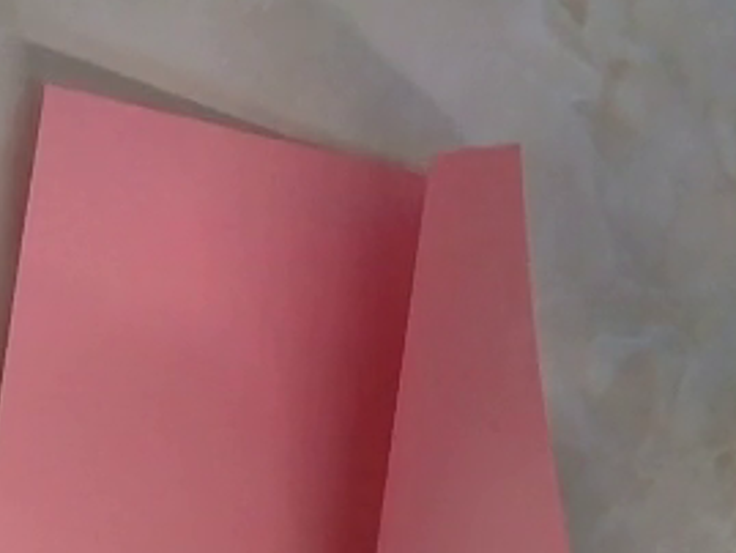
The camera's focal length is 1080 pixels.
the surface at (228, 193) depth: 19 centimetres
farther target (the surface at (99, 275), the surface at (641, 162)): the surface at (641, 162)
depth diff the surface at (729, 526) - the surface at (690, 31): 5 centimetres
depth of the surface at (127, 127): 17 centimetres
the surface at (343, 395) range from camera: 21 centimetres
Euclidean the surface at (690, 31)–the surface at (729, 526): 14 centimetres
